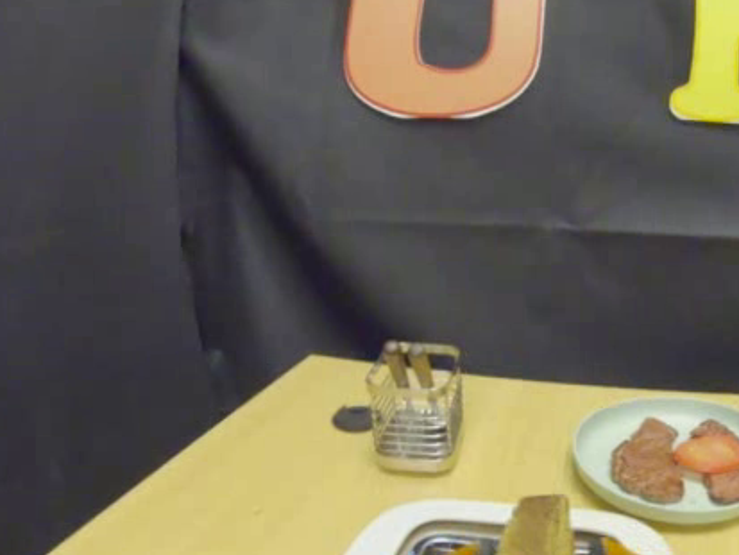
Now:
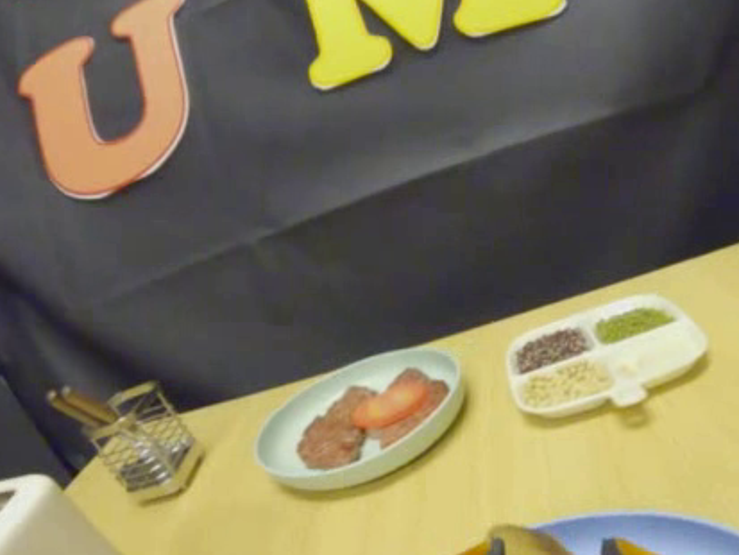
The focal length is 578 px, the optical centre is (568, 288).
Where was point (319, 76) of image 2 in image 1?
[679, 103]
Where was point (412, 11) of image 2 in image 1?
out of view
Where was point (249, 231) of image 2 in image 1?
[552, 223]
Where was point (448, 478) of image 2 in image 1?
out of view
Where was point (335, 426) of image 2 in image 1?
[652, 458]
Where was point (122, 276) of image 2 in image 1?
[380, 209]
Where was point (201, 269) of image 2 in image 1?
[479, 238]
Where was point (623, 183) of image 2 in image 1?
out of view
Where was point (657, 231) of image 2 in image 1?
out of view
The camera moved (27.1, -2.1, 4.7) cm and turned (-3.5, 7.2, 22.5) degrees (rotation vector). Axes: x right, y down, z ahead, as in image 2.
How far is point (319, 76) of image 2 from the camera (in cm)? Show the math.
Match in image 1: (679, 103)
Lens distortion: too large to triangulate
Depth: about 66.6 cm
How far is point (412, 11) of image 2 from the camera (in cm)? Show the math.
Match in image 1: out of view, so can't triangulate
Depth: about 66.5 cm
